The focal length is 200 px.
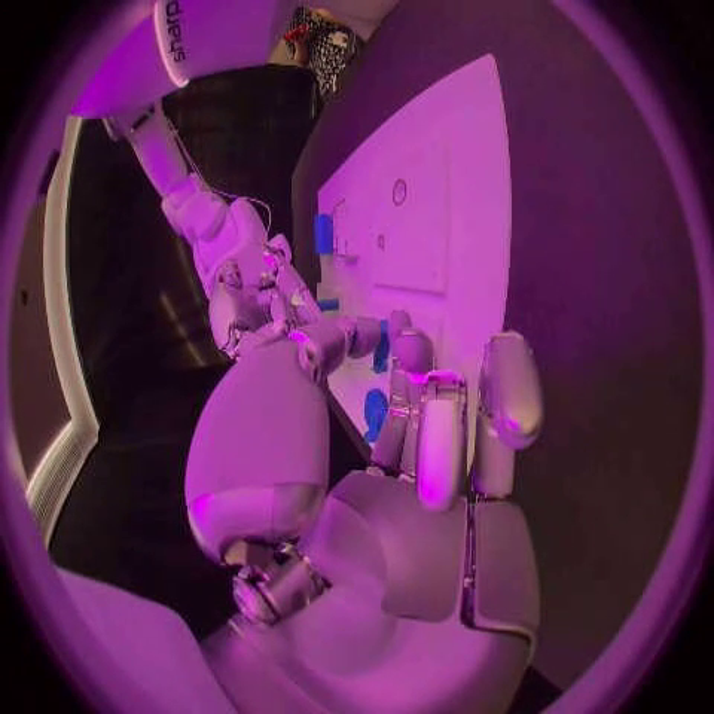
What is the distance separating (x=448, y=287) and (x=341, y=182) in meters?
0.251

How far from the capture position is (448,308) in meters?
0.161

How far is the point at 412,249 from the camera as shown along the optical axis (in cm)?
17.9

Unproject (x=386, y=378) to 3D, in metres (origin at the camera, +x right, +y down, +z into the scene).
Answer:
(0.036, 0.024, 0.265)

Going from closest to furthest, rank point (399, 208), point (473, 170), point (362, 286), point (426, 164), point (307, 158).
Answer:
point (473, 170) → point (426, 164) → point (399, 208) → point (362, 286) → point (307, 158)

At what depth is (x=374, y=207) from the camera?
0.220 m

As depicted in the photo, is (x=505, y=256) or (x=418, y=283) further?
(x=418, y=283)

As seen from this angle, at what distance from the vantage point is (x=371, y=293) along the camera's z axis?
26.5 cm

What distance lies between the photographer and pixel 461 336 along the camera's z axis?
0.504 feet

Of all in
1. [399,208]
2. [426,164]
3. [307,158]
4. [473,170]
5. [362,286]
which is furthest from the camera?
[307,158]

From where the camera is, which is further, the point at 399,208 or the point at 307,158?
the point at 307,158

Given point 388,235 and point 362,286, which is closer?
point 388,235

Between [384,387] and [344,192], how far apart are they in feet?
0.838

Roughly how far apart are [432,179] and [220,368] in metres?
1.821

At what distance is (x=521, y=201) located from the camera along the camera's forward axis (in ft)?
0.293

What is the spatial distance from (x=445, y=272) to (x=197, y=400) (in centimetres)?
167.7

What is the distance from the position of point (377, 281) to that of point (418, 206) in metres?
0.098

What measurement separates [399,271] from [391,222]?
45mm

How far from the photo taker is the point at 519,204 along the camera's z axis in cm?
9.1

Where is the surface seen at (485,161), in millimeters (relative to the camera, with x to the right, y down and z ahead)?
(89, -111, 98)

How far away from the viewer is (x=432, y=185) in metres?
0.142

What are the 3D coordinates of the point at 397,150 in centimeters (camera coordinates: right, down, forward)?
(4.0, -17.3, 16.5)

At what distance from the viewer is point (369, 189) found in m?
0.222
